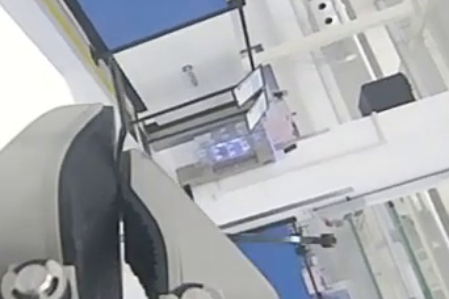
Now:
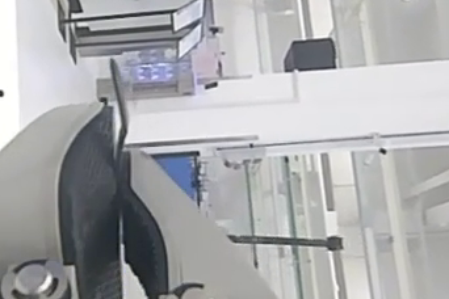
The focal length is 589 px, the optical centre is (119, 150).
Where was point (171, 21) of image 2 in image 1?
[234, 97]
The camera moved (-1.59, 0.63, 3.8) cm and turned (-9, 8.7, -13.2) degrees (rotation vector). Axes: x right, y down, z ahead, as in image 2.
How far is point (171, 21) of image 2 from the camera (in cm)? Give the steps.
Same point in image 1: (234, 97)
Lens distortion: small
Corrected for the turn = (234, 97) rotated by (9, -8.7, 13.2) degrees = (165, 22)
Shift in x = 165 - 171 = -6 px, too small to triangulate
Depth by eye ≈ 384.4 cm
